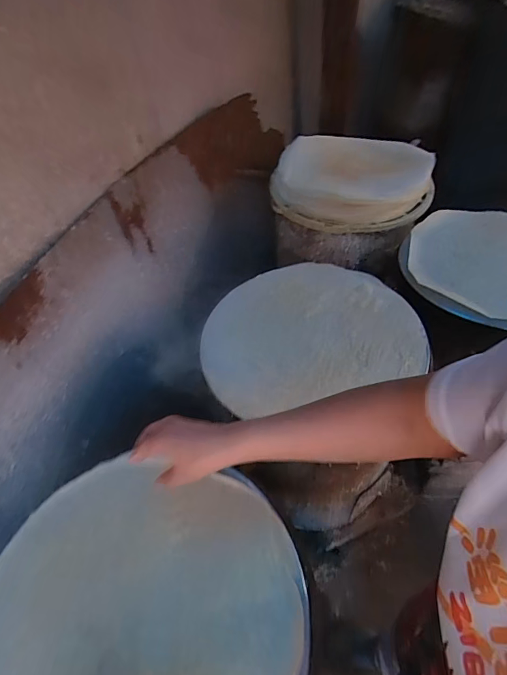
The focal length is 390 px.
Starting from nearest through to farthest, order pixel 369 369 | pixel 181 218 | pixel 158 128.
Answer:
pixel 369 369, pixel 158 128, pixel 181 218

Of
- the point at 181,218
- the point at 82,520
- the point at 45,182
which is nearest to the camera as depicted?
the point at 82,520

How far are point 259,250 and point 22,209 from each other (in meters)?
0.676

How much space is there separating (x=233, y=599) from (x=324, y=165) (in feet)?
3.199

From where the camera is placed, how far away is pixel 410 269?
77.2 cm

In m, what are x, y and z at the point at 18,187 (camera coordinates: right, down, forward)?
(-0.405, -0.259, 0.681)

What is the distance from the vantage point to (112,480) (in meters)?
0.519

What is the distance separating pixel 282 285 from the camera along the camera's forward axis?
0.769 m

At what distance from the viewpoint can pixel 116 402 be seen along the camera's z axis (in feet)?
2.987

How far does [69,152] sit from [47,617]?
2.461ft

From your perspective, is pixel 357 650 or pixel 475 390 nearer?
pixel 475 390

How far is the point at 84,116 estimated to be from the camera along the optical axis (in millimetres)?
766

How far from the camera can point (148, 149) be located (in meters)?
0.935

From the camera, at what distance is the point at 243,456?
426 mm

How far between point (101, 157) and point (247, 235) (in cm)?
48.1

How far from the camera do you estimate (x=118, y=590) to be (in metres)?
0.435

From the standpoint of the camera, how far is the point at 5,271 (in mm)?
676

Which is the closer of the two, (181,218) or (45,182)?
(45,182)

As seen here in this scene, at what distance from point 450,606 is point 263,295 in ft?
1.823

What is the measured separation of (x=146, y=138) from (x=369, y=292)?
625 mm

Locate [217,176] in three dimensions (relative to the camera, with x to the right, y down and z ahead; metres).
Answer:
(-0.103, -0.456, 1.117)

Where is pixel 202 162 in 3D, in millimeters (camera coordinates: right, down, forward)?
(-138, -475, 1072)

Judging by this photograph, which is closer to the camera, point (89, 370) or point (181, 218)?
point (89, 370)
